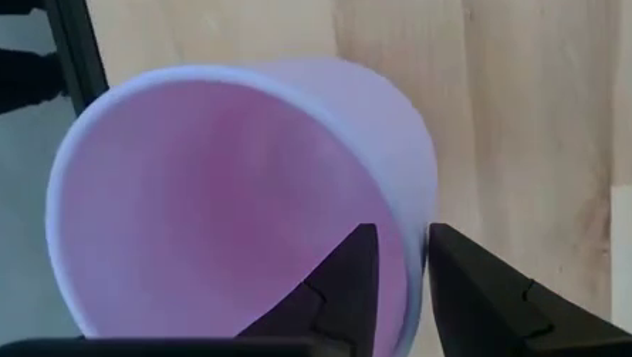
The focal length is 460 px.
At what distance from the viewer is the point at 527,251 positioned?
159 millimetres

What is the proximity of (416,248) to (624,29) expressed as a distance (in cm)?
10.5

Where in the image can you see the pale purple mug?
(242, 202)

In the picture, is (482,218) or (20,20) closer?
(482,218)

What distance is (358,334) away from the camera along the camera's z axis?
6.2 centimetres

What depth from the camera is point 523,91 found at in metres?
0.145

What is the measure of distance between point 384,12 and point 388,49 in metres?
0.012

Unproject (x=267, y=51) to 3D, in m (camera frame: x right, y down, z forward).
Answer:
(-0.017, -0.045, 0.165)

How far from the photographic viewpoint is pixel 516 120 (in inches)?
5.82

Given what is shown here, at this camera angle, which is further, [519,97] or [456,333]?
[519,97]

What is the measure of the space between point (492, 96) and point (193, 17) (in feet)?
0.358

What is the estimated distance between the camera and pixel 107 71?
184 mm

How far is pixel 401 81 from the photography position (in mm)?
155

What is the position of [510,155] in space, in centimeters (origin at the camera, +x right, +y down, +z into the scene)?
(6.7, -0.8, 15.2)

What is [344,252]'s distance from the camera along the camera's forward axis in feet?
0.285

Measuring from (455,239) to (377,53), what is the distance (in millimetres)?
84

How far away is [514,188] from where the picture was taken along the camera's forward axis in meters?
0.155
